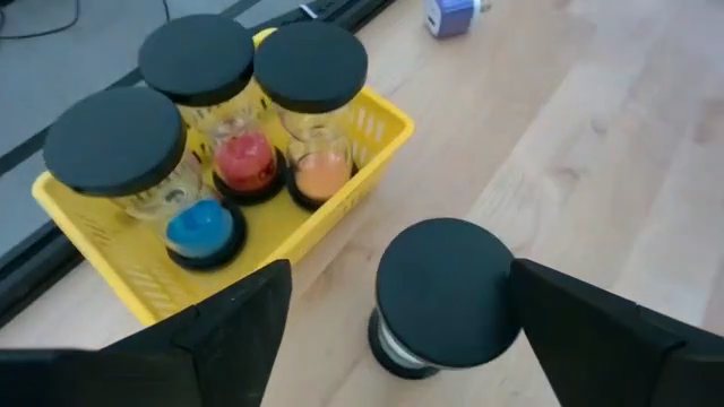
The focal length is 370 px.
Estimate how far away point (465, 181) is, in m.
0.241
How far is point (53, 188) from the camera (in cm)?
16.8
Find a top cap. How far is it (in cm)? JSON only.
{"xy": [197, 52], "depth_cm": 14.7}
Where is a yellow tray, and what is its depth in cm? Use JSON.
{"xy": [156, 287], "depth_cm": 17.3}
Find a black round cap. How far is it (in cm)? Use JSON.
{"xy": [310, 61], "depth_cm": 14.6}
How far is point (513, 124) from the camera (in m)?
0.264
